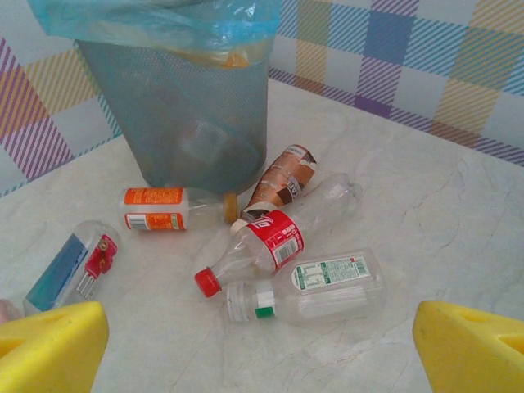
[INFO] axial distance tip to the green-and-white label seen at column 315, row 274: 19 cm
[INFO] the green-and-white label seen at column 315, row 274 lateral position vs fingertips: Right: 6 cm
